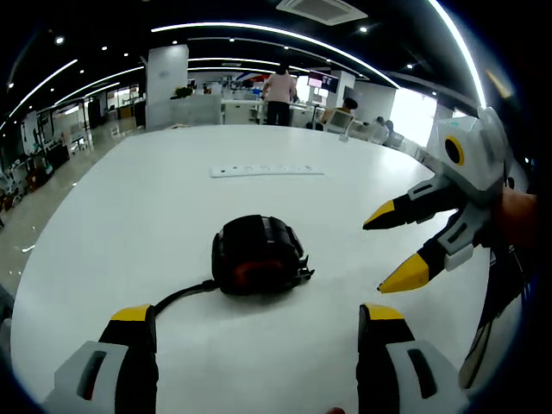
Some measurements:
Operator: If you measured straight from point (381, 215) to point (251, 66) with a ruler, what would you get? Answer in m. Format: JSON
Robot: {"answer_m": 6.776}
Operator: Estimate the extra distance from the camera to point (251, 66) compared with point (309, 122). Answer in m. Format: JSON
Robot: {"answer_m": 1.171}
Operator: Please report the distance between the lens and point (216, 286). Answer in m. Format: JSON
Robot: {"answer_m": 0.193}
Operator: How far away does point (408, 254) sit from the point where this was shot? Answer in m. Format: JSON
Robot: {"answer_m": 0.269}
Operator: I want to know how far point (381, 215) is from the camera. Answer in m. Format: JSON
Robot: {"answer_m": 0.166}
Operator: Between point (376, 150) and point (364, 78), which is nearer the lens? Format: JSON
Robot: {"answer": "point (376, 150)"}
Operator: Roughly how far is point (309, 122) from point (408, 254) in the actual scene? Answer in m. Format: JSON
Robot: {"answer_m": 3.818}
